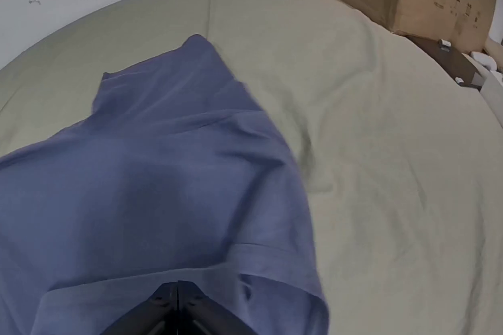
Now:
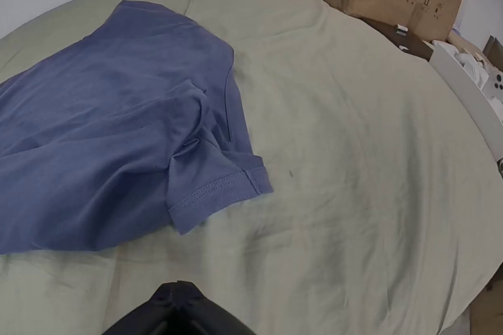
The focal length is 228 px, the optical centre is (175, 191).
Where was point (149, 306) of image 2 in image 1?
on the gripper
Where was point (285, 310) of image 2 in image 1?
out of view
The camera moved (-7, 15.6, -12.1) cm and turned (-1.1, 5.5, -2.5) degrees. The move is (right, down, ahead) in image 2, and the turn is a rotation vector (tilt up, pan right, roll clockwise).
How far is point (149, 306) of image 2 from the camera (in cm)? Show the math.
Match in image 1: it moves with the camera, so can't triangulate
Depth by eye ≈ 8.5 cm
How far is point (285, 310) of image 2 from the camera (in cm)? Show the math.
Match in image 1: out of view, so can't triangulate
Depth by eye ≈ 13.4 cm
